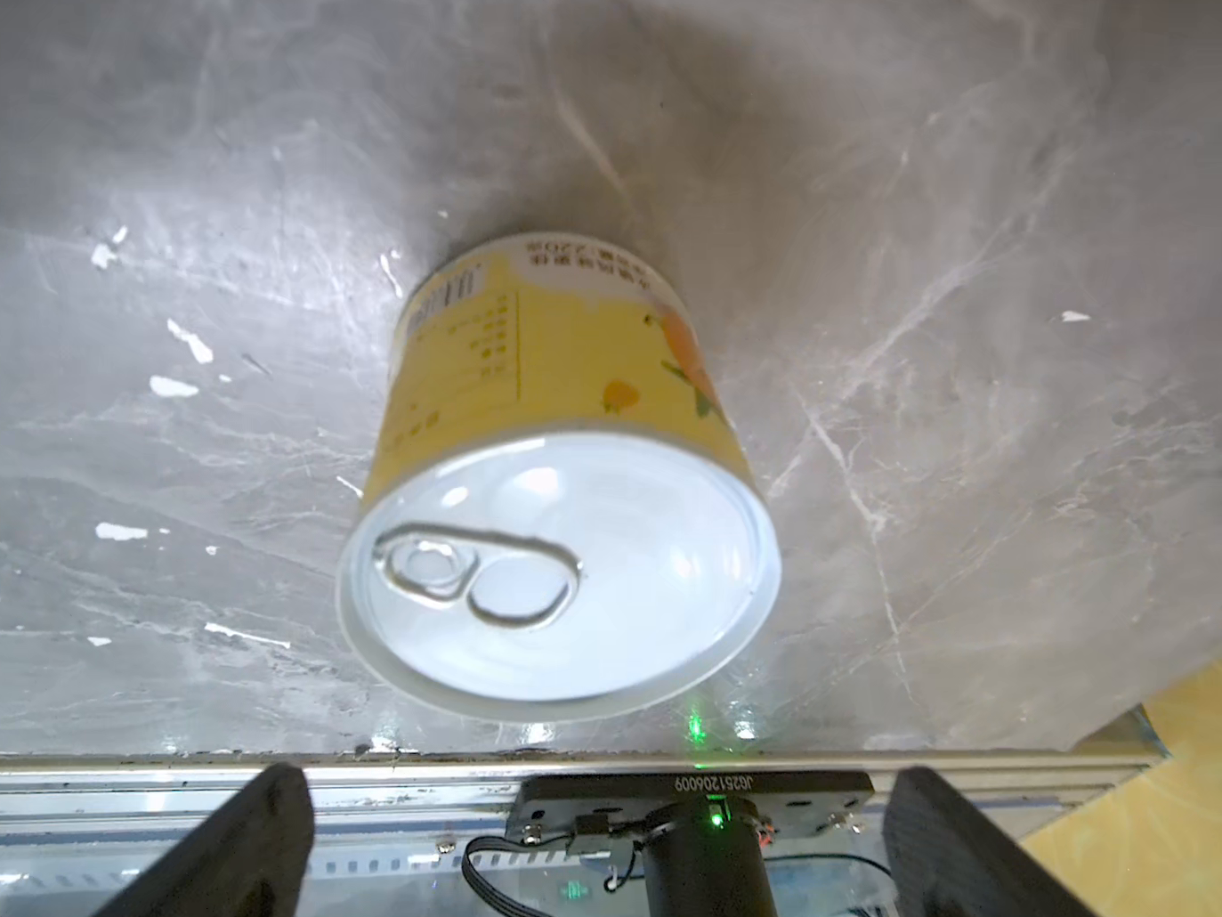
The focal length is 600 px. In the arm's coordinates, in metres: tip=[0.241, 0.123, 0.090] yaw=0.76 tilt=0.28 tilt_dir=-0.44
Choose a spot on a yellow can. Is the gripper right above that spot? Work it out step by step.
Yellow can: at (559, 510)
Going straight down, the gripper lands at: (575, 645)
Offset right in the picture ≈ -0.002 m
Offset up in the picture ≈ 0.034 m
Picture right, in the arm's axes = (cos(yaw), sin(yaw)) = (cos(0.76), sin(0.76)) = (0.725, 0.689)
Picture up, in the arm's axes = (-sin(yaw), cos(yaw)) = (-0.689, 0.725)
Move = offset right × picture right + offset up × picture up = -0.002 × (0.725, 0.689) + 0.034 × (-0.689, 0.725) = (-0.025, 0.023) m
Goal = tip + move = (0.241, 0.123) + (-0.025, 0.023) = (0.216, 0.146) m
Distance to move = √((-0.025)² + 0.023²) = 0.034 m
Lined up (within 0.02 m)? 0.034 ≥ 0.02, so no
